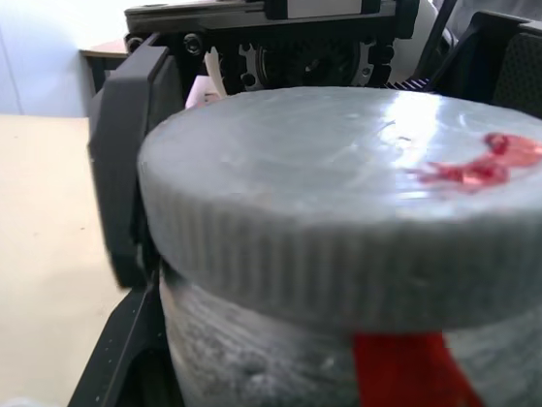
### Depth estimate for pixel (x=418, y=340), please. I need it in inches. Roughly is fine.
2 inches, roughly.

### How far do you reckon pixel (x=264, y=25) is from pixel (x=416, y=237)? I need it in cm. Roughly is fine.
~8 centimeters

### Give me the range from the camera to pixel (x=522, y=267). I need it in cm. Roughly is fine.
Approximately 5 centimeters.

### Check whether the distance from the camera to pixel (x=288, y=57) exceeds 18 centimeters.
no

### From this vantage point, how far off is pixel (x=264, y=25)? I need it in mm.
The camera is 103 millimeters from pixel (x=264, y=25).

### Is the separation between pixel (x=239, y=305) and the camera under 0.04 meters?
no

